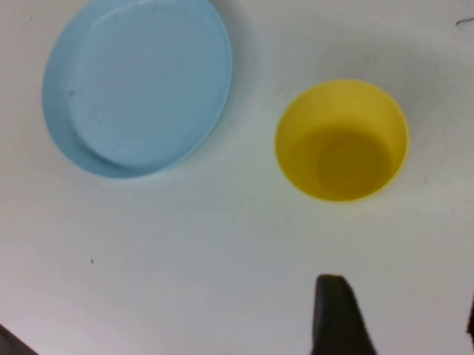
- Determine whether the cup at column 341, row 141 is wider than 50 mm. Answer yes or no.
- yes
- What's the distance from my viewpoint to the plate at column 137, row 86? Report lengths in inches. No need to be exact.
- 17 in
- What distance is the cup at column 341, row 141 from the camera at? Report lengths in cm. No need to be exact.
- 35 cm
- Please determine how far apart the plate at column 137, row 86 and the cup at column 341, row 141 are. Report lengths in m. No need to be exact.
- 0.20 m
